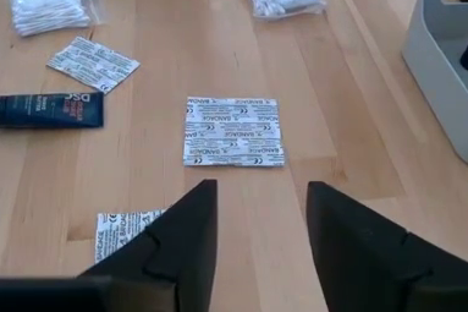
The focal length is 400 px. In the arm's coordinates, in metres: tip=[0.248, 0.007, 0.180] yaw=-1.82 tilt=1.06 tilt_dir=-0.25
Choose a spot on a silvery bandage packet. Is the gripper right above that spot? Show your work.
Silvery bandage packet: at (88, 61)
Where the gripper would land: below the image
Error right in the image ≈ -0.164 m
Error up in the image ≈ 0.283 m
Image right, in the arm's axes = (cos(yaw), sin(yaw)) = (cos(-1.82), sin(-1.82)) = (-0.247, -0.969)
Image up, in the arm's axes = (-sin(yaw), cos(yaw)) = (0.969, -0.247)
Move = error right × image right + error up × image up = -0.164 × (-0.247, -0.969) + 0.283 × (0.969, -0.247) = (0.315, 0.089) m
Target = tip + move = (0.248, 0.007) + (0.315, 0.089) = (0.563, 0.096) m
Distance to move = √(0.315² + 0.089²) = 0.327 m
Lined up (within 0.02 m)? 0.327 ≥ 0.02, so no
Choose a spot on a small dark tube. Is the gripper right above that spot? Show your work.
Small dark tube: at (48, 110)
Where the gripper would land: below the image
Error right in the image ≈ -0.177 m
Error up in the image ≈ 0.196 m
Image right, in the arm's axes = (cos(yaw), sin(yaw)) = (cos(-1.82), sin(-1.82)) = (-0.247, -0.969)
Image up, in the arm's axes = (-sin(yaw), cos(yaw)) = (0.969, -0.247)
Move = error right × image right + error up × image up = -0.177 × (-0.247, -0.969) + 0.196 × (0.969, -0.247) = (0.234, 0.123) m
Target = tip + move = (0.248, 0.007) + (0.234, 0.123) = (0.482, 0.130) m
Distance to move = √(0.234² + 0.123²) = 0.264 m
Lined up (within 0.02 m)? 0.264 ≥ 0.02, so no
